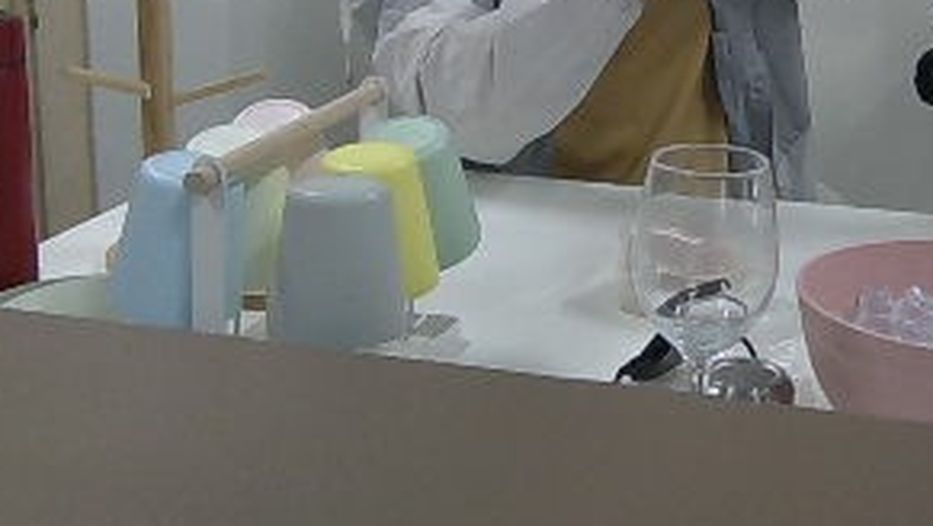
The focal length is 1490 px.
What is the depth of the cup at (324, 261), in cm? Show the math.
Physical span: about 6.4 cm
Endpoints: (277, 261), (399, 261)
Span in the image = 399 - 277 = 122 px
Depth = focal length * physical span / span in the image = 1490 * 6.4 / 122 = 78.2 cm
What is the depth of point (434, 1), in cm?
140.1
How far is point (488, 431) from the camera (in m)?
0.651
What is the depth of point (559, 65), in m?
1.288
